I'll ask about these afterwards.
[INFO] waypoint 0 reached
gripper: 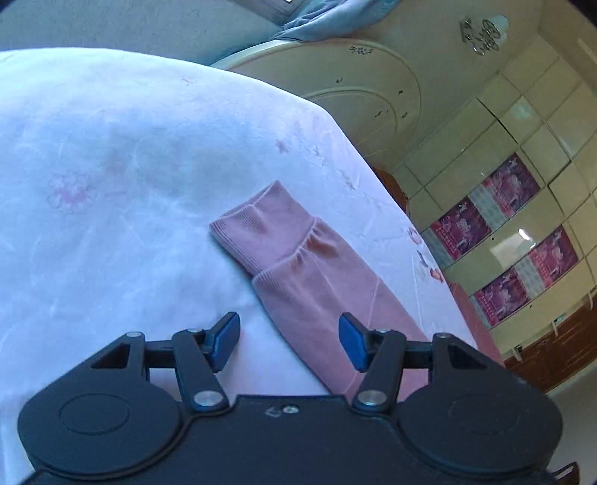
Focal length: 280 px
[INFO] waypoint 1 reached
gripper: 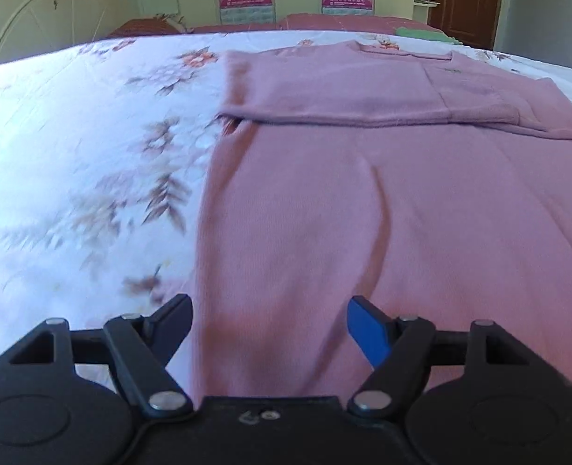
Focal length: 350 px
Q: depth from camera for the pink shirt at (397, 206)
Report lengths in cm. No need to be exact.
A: Looking through the camera, the pink shirt at (397, 206) is about 22 centimeters away.
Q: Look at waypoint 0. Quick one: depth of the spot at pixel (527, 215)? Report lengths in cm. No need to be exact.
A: As far as I can tell, the spot at pixel (527, 215) is 165 centimeters from the camera.
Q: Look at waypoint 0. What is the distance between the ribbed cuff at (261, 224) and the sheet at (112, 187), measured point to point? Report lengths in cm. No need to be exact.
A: The ribbed cuff at (261, 224) and the sheet at (112, 187) are 11 centimeters apart.
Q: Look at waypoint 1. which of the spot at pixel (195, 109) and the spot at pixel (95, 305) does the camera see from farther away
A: Of the spot at pixel (195, 109) and the spot at pixel (95, 305), the one with the larger depth is the spot at pixel (195, 109).
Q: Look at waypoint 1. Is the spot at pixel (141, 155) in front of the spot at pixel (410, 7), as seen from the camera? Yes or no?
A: yes
